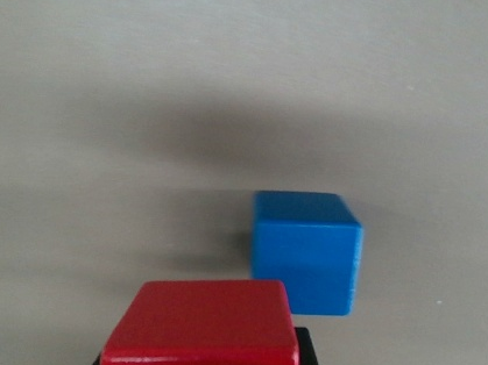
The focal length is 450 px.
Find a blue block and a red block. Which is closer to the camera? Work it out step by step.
Blue block: pixel (308, 234), depth ≈ 21.3 cm
Red block: pixel (199, 362), depth ≈ 11.8 cm
Comparison: 11.8 < 21.3
Closer to the camera: red block
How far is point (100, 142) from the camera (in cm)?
24.6
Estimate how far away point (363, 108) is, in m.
0.244
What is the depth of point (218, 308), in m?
0.141
